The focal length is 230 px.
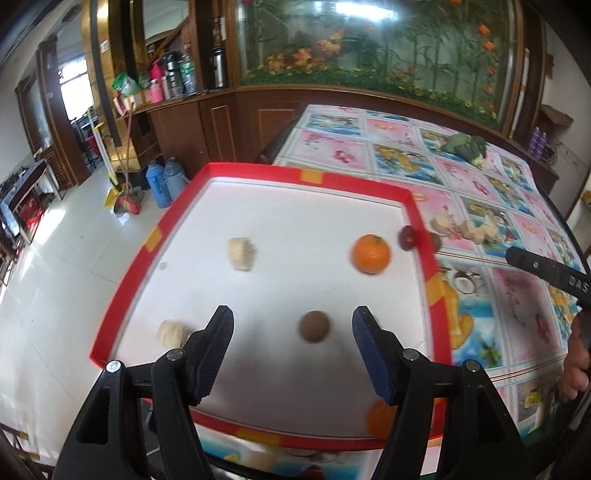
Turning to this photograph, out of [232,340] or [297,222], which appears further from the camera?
[297,222]

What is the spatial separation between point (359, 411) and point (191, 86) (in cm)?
172.4

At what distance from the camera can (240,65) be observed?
3.394ft

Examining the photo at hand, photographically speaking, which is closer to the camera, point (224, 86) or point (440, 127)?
point (440, 127)

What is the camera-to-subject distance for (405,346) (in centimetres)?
15.5

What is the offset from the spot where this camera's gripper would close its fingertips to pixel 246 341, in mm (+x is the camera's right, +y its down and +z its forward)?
(-34, 32, 24)

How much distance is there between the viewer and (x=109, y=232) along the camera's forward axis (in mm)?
1383

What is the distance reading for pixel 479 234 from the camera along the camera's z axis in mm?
228

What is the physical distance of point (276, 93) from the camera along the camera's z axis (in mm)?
1097

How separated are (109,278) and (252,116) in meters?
1.38

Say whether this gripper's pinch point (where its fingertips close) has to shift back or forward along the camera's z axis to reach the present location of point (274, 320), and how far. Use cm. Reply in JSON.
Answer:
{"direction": "forward", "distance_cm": 3.6}

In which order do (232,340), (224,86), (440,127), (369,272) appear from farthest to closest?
(224,86)
(440,127)
(369,272)
(232,340)

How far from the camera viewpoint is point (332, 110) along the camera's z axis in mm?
538

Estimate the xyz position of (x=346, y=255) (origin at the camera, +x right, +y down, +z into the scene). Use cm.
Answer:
(5.0, 0.5, 21.2)

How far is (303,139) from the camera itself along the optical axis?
1.303 feet

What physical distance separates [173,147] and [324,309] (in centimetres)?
162.4

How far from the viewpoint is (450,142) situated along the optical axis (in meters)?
0.41

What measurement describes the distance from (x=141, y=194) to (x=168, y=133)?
0.68m

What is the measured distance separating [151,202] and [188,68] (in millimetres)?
1104

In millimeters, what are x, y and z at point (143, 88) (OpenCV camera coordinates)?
(-1124, -1218, 1106)

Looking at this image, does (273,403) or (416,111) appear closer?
(273,403)

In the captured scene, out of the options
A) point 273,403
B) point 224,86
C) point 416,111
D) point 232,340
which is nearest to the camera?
point 273,403

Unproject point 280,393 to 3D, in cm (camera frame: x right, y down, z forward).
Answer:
(-0.9, 9.7, 13.2)

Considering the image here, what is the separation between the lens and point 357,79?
101.7 centimetres

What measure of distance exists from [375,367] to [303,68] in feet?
4.72

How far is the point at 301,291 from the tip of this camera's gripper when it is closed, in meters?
0.05

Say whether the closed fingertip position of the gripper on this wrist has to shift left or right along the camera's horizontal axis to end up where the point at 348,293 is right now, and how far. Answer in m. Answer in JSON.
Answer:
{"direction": "right", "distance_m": 0.047}
